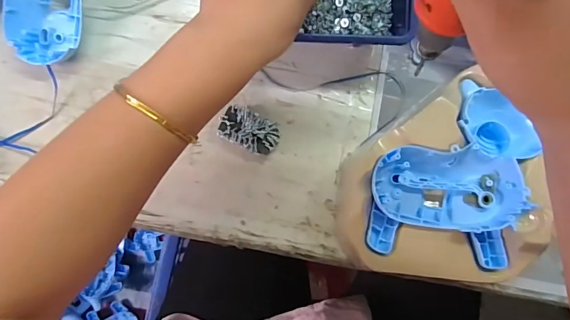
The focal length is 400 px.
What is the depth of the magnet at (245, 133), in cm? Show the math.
Edge pixels: (221, 116), (277, 144)
True size ≈ 5.7 cm
Size in pixels = √((277 − 221)² + (144 − 116)²) = 63 px
Distance from the camera = focal length × true size / size in pixels = 400 × 5.7 / 63 = 36.2 cm
